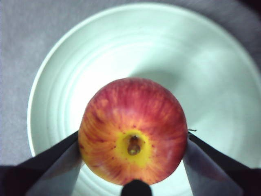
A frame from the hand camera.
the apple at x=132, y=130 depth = 103 mm
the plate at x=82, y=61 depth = 172 mm
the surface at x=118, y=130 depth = 103 mm
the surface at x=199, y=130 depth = 170 mm
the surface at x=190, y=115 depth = 172 mm
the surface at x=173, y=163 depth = 110 mm
